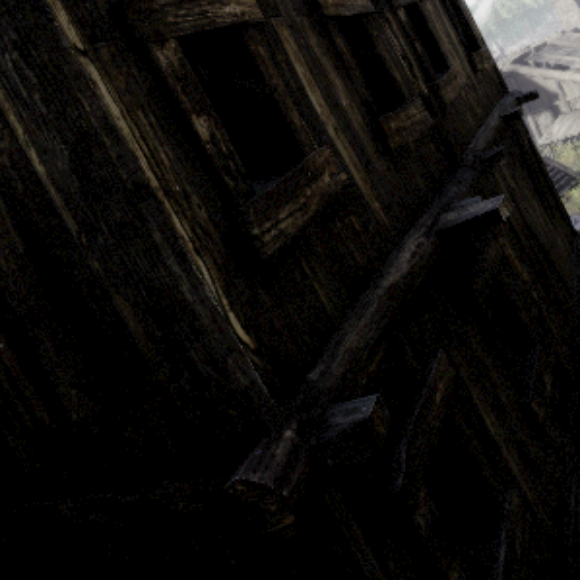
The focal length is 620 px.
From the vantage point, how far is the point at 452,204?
544cm

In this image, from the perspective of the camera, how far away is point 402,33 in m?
6.48

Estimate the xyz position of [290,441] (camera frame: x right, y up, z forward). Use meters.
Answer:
(0.00, -0.61, 2.70)

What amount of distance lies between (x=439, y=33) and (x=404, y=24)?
4.70ft

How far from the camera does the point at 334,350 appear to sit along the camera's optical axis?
3.29m

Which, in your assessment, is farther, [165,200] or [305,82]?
[305,82]

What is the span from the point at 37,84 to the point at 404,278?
2.54 meters

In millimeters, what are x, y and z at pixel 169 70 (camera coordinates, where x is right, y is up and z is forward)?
(-600, 1087, 2972)

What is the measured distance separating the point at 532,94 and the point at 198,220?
8656 millimetres

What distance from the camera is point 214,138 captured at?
308cm

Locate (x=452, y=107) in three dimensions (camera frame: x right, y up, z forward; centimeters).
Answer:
(193, 216, 709)

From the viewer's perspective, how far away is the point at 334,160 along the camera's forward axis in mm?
4055

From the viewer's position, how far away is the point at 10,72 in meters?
2.49

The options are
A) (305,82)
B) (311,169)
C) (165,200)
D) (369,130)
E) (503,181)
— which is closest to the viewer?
(165,200)

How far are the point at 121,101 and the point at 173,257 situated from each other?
2.40ft

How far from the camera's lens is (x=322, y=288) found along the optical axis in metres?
3.54

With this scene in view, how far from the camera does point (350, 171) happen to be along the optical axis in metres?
4.33

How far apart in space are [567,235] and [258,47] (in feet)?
26.6

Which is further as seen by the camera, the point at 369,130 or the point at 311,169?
the point at 369,130

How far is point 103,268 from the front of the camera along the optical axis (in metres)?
2.68

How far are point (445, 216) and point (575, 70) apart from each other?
34.1 metres

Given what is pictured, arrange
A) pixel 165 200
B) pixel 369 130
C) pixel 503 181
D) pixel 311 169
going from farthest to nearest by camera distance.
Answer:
pixel 503 181 > pixel 369 130 > pixel 311 169 > pixel 165 200

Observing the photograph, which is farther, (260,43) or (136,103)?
(260,43)
